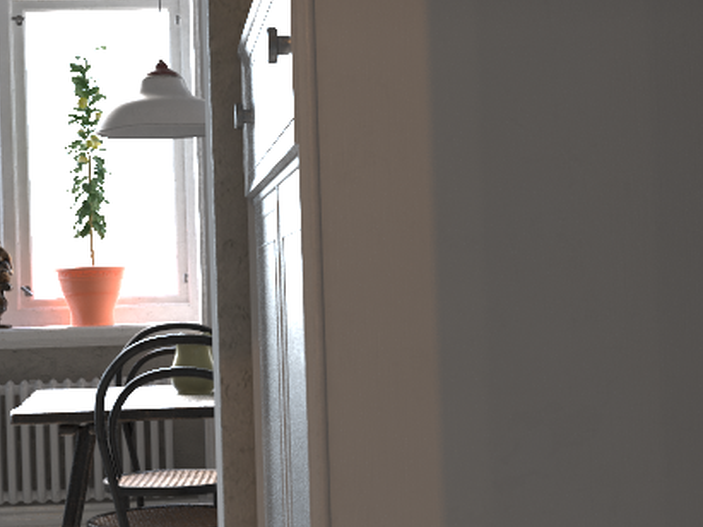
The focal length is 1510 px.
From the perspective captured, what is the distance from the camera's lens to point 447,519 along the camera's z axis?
110 cm

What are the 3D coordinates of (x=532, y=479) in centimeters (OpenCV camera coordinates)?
(13, 16, 111)

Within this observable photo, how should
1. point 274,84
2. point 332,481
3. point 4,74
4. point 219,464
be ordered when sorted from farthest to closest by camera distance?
point 4,74
point 219,464
point 274,84
point 332,481

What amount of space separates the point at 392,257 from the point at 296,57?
0.53 feet

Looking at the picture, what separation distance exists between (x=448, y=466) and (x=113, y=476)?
8.39 ft

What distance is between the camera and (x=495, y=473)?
111 cm

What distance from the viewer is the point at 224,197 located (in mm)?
1730

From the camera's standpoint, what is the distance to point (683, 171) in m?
1.13

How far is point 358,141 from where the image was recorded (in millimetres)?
1098

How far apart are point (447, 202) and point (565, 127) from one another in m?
0.10

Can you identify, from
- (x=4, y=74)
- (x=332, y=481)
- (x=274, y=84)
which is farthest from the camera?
(x=4, y=74)

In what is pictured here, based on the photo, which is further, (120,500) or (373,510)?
(120,500)

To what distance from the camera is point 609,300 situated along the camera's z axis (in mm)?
1119

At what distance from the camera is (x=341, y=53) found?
1097 millimetres

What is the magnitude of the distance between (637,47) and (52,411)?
281cm

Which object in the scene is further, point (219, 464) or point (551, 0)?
point (219, 464)

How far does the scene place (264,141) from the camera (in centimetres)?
145

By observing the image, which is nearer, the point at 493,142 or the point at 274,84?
the point at 493,142

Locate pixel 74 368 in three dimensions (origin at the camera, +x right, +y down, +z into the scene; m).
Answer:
(-0.97, 0.37, 5.24)

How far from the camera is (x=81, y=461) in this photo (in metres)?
3.84

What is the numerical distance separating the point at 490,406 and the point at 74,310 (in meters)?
4.27

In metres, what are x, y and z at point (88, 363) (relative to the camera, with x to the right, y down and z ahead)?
(-0.92, 0.35, 5.25)

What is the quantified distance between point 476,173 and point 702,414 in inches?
9.6
